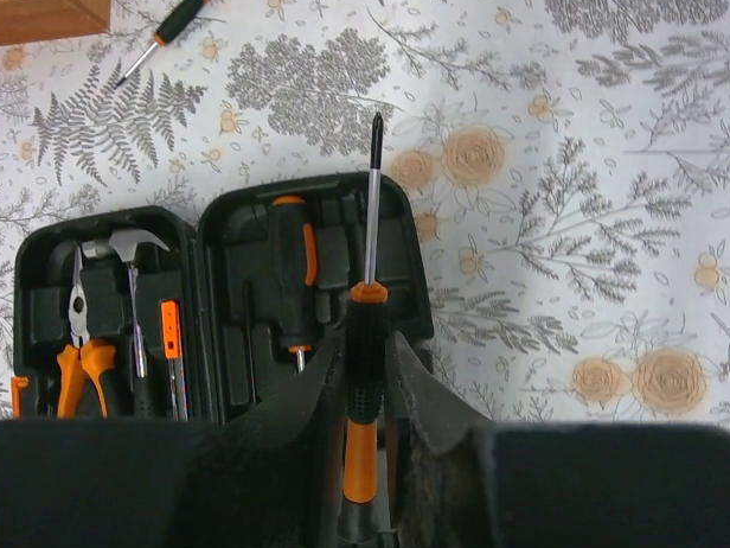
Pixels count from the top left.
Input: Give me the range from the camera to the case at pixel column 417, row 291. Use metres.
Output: Approximately 0.276 metres.
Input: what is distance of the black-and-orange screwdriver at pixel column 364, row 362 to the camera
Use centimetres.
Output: It's about 14.4 centimetres away.
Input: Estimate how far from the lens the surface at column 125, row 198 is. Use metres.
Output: Close to 0.360 metres.
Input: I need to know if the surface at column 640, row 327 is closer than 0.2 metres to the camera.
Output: no
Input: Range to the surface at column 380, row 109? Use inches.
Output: Looks like 12.6 inches.
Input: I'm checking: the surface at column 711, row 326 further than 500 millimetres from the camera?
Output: no
